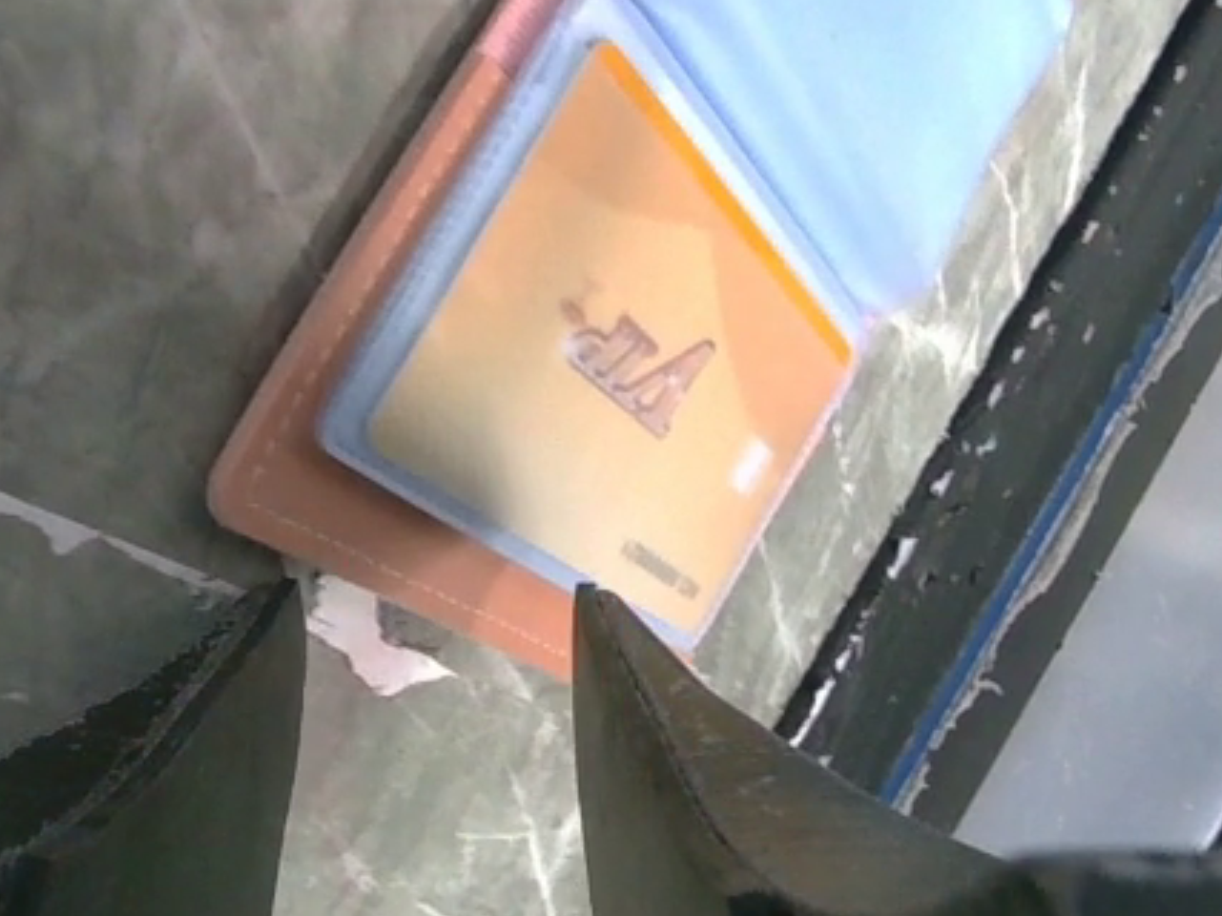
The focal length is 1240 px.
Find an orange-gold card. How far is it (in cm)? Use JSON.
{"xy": [625, 370], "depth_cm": 16.5}
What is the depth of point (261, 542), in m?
0.143
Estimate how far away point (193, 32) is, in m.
0.118
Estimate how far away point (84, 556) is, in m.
0.132
